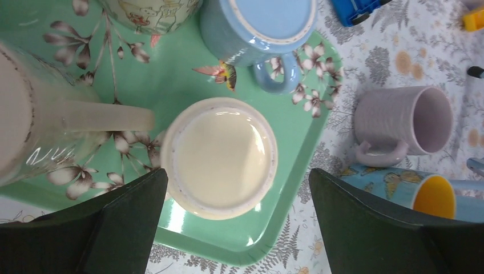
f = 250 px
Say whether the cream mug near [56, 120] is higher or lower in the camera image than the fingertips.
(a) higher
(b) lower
a
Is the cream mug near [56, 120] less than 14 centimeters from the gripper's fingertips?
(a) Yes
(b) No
a
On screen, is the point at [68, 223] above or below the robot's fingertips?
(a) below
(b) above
a
